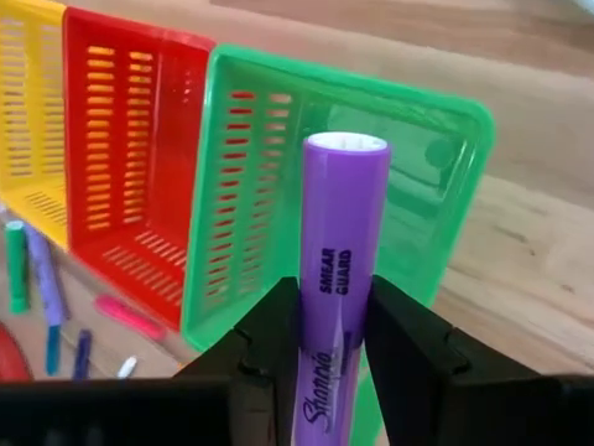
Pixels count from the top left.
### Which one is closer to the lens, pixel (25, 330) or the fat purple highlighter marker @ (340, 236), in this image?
fat purple highlighter marker @ (340, 236)

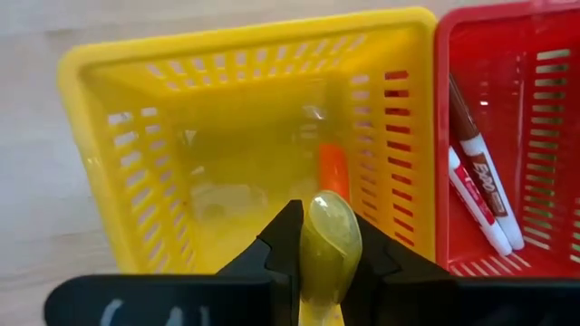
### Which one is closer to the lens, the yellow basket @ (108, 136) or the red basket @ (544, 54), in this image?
yellow basket

